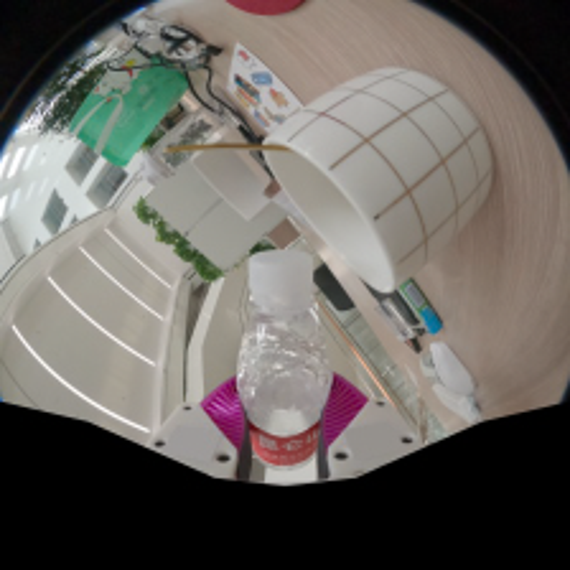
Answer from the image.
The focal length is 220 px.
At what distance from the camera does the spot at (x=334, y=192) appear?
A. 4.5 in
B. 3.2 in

A

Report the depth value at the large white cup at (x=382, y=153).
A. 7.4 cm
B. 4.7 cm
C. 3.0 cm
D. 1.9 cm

B

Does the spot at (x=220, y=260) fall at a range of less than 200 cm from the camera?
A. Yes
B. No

B

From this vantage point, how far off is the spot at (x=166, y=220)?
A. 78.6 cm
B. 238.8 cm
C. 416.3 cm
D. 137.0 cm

B

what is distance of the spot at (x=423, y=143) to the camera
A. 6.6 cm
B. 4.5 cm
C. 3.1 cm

B

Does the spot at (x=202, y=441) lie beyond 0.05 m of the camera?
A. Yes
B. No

A

